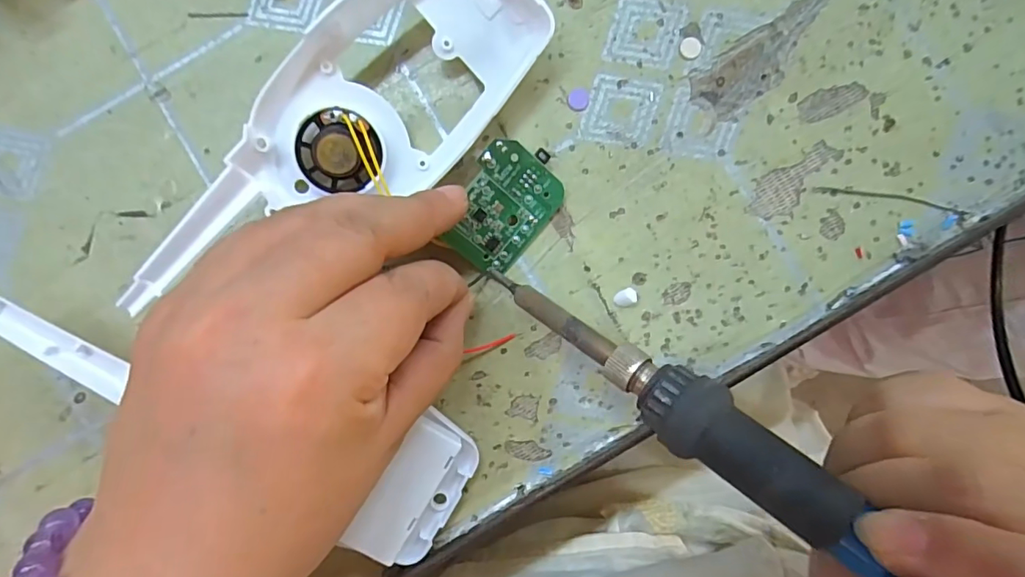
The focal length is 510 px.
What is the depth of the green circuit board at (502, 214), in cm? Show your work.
Endpoints: (545, 152), (461, 257)
Real span ≈ 4.7 cm
Apparent span = √((545 - 461)² + (257 - 152)²) = 134 px
Distance from the camera = focal length · real span / apparent span = 510 · 4.7 / 134 = 17.9 cm
